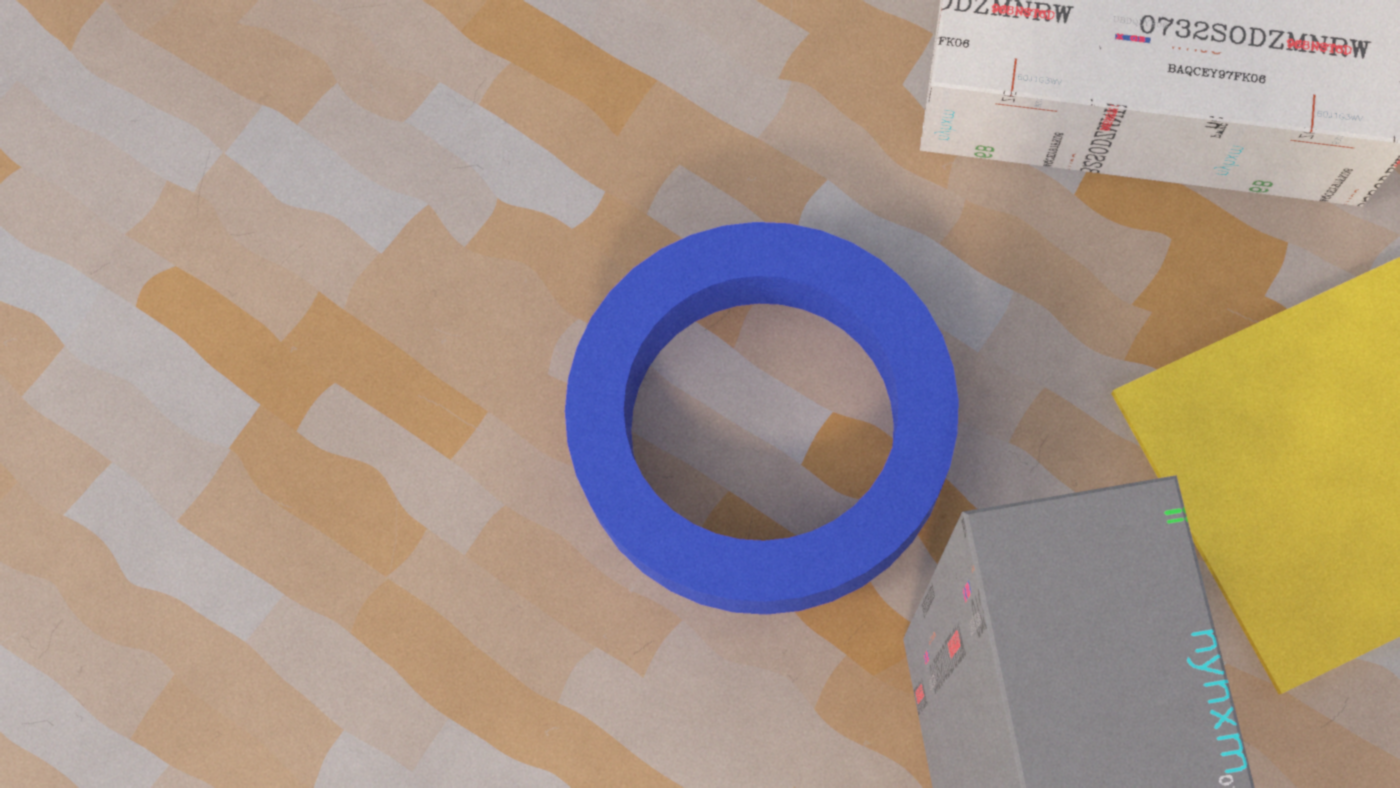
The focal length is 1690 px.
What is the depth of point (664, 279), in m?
0.48
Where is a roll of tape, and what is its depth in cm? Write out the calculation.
Location: (750, 279)
Opposite edges: (676, 241), (852, 591)
Size in the image = sqrt((852 - 676)^2 + (591 - 241)^2) = 392 px
True size: about 11.1 cm
Distance from the camera = focal length * true size / size in the image = 1690 * 11.1 / 392 = 47.9 cm
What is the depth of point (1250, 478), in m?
0.47
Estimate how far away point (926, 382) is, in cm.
46.5
